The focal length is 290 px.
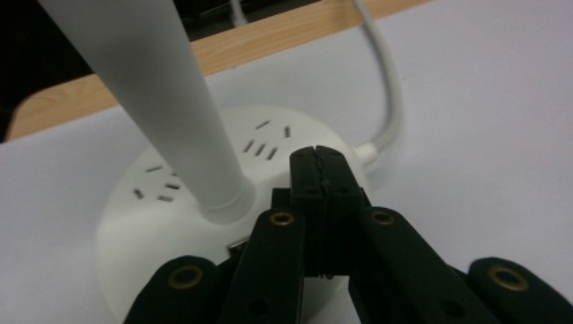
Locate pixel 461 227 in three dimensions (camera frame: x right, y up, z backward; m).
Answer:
(0.080, -0.030, -0.133)

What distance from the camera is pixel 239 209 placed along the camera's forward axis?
115 millimetres

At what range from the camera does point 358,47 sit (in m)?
0.22

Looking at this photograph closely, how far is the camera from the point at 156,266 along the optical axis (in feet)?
0.36

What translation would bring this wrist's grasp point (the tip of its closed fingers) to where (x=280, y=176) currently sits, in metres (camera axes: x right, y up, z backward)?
(-0.012, 0.002, -0.011)

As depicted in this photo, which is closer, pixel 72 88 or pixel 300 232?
pixel 300 232

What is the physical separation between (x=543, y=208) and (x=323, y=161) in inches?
4.49

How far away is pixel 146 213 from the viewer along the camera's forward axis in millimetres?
122

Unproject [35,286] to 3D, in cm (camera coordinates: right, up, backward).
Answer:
(-12.5, -6.2, -14.5)

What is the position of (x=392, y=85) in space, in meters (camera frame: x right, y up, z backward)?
(0.069, 0.050, -0.190)

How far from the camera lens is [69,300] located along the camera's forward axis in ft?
0.46

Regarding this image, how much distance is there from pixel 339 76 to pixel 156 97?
15.7 cm

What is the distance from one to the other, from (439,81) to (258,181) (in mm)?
141

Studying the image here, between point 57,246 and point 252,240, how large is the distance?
0.494 feet

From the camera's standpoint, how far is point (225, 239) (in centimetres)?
11.3

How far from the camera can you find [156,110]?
2.83 inches

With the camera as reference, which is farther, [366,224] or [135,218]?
[135,218]

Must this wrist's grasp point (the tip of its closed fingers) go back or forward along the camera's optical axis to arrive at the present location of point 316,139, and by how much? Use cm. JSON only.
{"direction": "forward", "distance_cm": 2.3}

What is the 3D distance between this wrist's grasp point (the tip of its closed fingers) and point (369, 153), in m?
0.04

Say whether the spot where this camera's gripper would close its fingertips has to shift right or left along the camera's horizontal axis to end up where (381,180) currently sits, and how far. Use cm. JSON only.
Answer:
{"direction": "right", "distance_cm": 4.0}

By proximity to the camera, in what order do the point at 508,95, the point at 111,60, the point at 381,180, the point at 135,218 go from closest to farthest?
1. the point at 111,60
2. the point at 135,218
3. the point at 381,180
4. the point at 508,95

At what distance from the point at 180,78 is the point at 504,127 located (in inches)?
6.81

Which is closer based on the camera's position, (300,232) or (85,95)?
(300,232)

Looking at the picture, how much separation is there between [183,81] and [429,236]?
0.397ft

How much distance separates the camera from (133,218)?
12.2 cm

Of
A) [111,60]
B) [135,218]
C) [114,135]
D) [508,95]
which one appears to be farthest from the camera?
[114,135]

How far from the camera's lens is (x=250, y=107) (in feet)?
0.50
